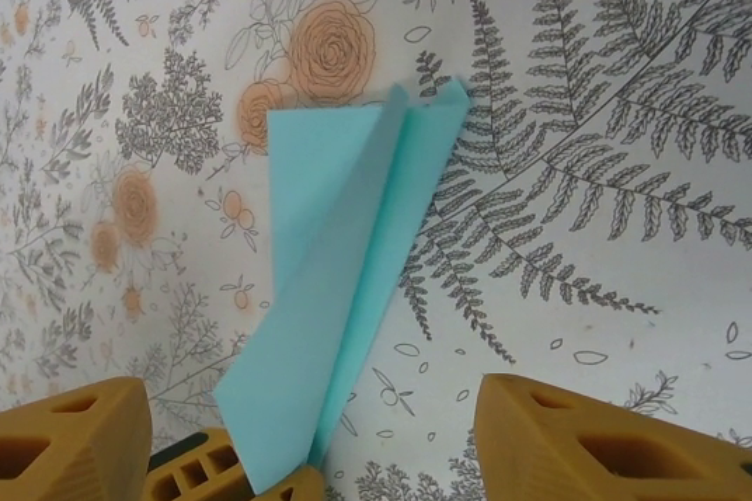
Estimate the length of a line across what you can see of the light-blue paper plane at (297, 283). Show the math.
Actual size ≈ 11.9 cm
Edge pixels: (232, 444), (371, 106)
Apparent size = √((371 − 232)² + (444 − 106)²) = 365 px
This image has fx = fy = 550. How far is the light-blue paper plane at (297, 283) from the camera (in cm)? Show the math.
Depth = focal length × actual size / apparent size = 550 × 11.9 / 365 = 17.9 cm
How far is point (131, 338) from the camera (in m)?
0.310
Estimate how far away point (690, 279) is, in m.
0.137
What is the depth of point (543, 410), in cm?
7.7
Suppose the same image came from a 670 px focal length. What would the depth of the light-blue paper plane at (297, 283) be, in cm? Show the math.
Depth = focal length × actual size / apparent size = 670 × 11.9 / 365 = 21.8 cm
